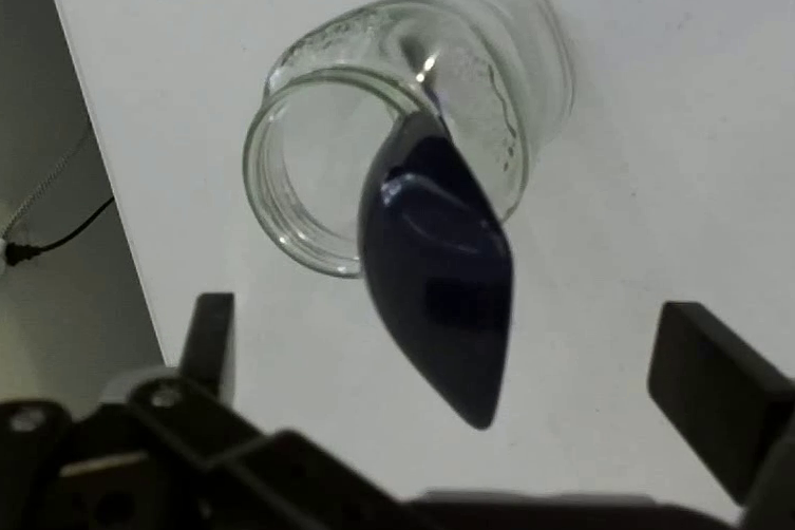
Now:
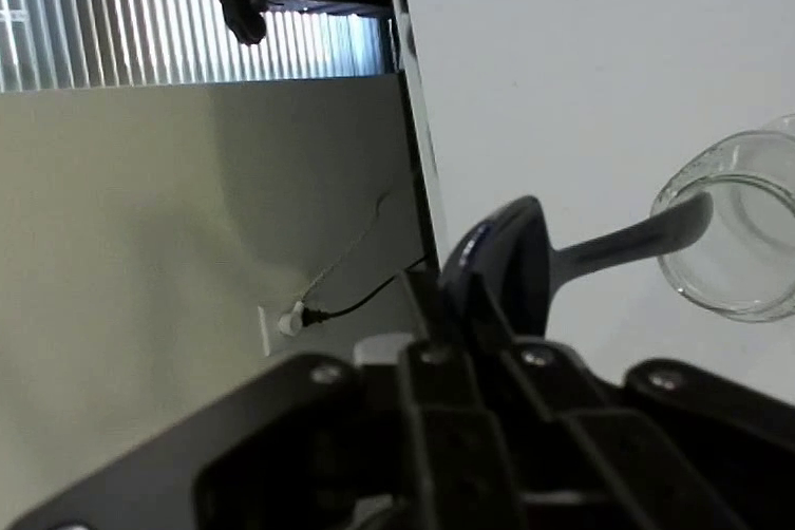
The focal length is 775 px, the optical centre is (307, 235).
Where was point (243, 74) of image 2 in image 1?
out of view
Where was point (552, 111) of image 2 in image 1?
[221, 30]
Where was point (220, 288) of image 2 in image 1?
out of view
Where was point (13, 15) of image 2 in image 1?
out of view
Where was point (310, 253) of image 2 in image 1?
[11, 178]
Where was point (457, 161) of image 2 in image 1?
[115, 94]
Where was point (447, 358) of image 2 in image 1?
on the gripper
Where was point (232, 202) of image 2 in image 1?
out of view
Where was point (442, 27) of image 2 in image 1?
out of view
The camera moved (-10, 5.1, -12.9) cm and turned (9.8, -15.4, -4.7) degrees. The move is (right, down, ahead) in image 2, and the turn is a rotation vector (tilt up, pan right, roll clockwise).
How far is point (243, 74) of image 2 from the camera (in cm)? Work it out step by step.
Match in image 1: out of view, so can't triangulate
Depth ≈ 112.8 cm
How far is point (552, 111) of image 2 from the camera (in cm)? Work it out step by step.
Match in image 1: (221, 30)
Lens distortion: small
Without the rotation = (221, 30) rotated by (-9.8, 15.4, 4.7) degrees = (442, 169)
Parallax in x = 442 - 552 = -110 px
Pixels from centre = 442 - 307 = 135 px
Depth = (focal length · move right - pixels from centre · move ahead) / parallax = (775 · (-10) - 135 · (-12.9)) / (-110) = (-7750 - (-1741.5)) / (-110) = -6008.5 / (-110) = 54.6 cm
